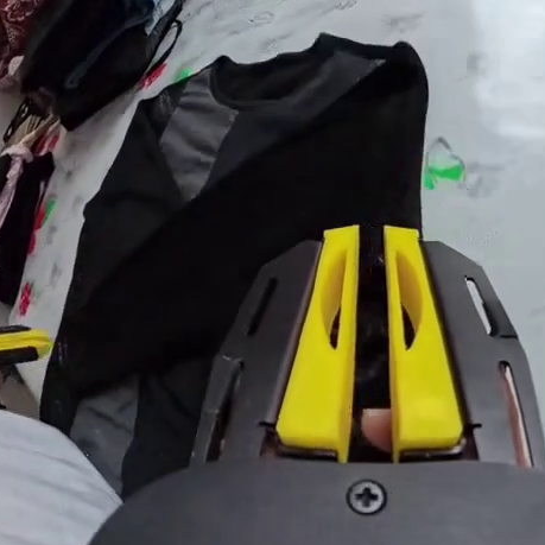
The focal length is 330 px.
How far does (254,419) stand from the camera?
0.067 m

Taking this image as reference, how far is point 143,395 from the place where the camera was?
1.132ft

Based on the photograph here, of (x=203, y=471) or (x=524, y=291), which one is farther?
(x=524, y=291)

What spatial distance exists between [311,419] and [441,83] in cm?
31.0

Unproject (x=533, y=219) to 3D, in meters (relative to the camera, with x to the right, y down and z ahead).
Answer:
(0.184, -0.036, 0.185)

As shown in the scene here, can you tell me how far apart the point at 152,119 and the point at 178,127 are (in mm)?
77

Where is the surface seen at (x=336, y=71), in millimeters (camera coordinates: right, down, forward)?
(60, -212, 309)

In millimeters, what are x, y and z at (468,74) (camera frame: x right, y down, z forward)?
(173, -184, 235)

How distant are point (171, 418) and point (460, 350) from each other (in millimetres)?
311

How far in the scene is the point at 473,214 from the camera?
0.696 feet

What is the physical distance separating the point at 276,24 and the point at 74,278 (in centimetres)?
48.9

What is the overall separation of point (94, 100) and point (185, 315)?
2.028 ft

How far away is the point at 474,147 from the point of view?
0.221m

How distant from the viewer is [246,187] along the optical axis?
12.67 inches

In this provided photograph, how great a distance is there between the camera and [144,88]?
0.580 metres

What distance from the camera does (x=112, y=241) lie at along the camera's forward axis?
436mm

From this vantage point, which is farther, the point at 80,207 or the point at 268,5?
the point at 80,207

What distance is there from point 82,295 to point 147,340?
19.6 cm

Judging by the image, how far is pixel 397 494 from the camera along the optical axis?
0.045m

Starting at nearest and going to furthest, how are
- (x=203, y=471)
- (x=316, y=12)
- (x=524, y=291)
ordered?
(x=203, y=471)
(x=524, y=291)
(x=316, y=12)

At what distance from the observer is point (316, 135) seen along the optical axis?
11.54 inches

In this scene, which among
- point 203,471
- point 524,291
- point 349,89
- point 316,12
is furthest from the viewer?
point 316,12

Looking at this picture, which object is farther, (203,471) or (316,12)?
(316,12)
